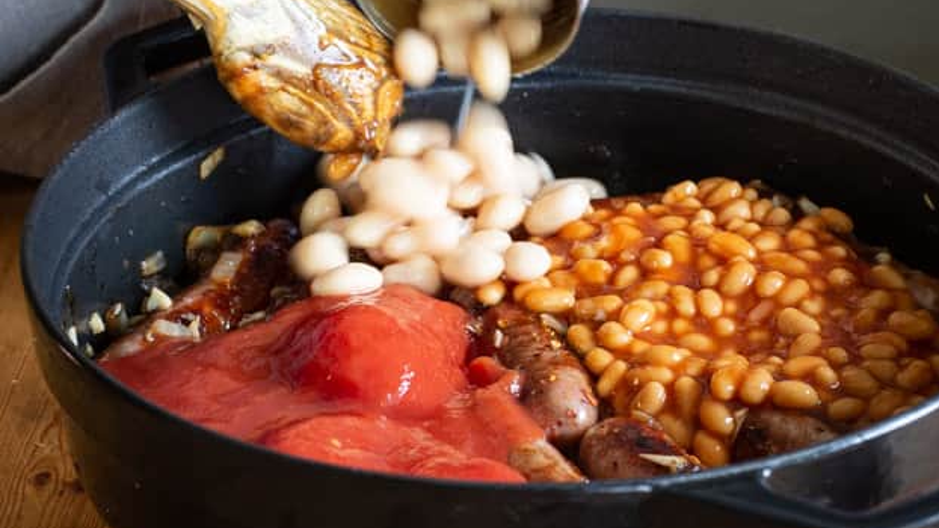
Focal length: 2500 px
The direct distance between the butter bean at (403,189) and the sausage at (230,287) works out to 0.058 m.
The segment joining point (222,174) and point (234,219) has a length of 0.017 m.
The distance from point (825,356) to point (645,409) is 0.053 m.
The distance from the camera to the butter bean at (403,189) is 0.738 m.
Seen from the camera, point (825,356) lies at a depth of 0.690 m.
Looking through the camera, the sausage at (230,287) is about 0.730 m away.
